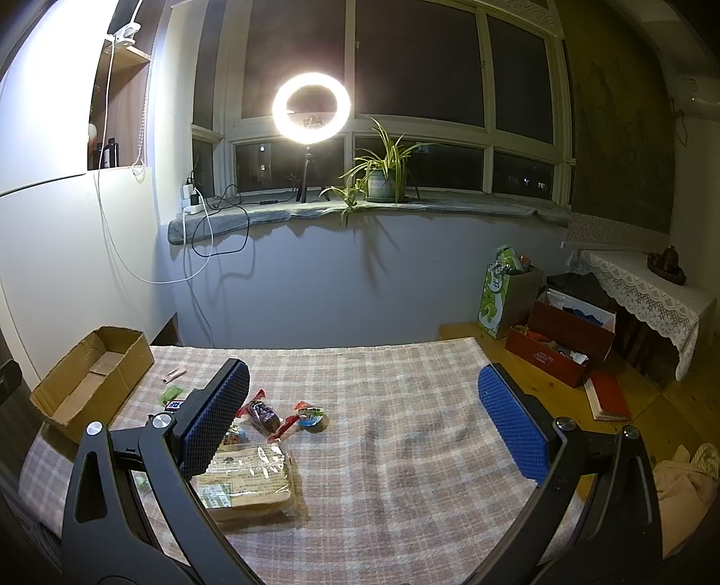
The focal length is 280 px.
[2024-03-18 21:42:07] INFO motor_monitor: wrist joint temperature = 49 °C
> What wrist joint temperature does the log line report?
The log reports a wrist joint temperature of 49 °C.
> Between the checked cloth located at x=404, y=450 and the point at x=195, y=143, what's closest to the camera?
checked cloth located at x=404, y=450
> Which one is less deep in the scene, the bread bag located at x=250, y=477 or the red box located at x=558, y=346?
bread bag
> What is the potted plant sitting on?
The windowsill
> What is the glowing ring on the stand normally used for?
Lighting for photos or video
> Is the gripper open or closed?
Open
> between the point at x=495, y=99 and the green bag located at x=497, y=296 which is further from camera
point at x=495, y=99
